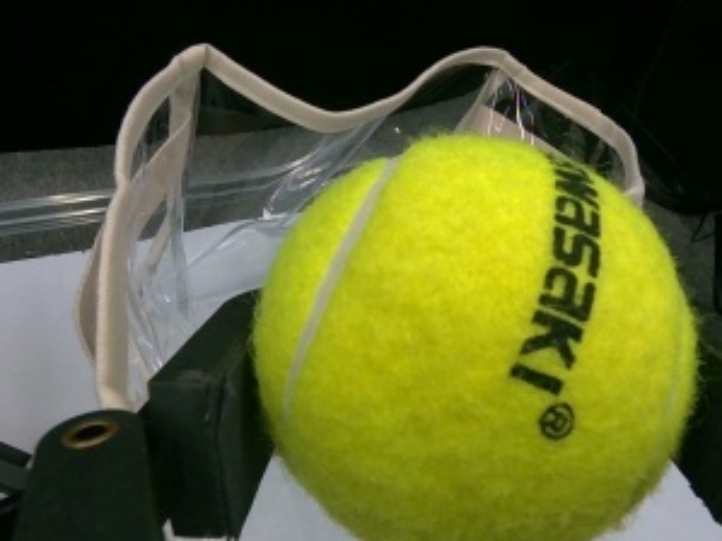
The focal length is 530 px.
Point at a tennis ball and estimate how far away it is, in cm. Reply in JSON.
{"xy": [474, 332], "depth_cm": 5.9}
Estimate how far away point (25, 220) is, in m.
1.17
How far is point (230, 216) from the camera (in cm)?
41.6
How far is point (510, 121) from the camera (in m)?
0.35
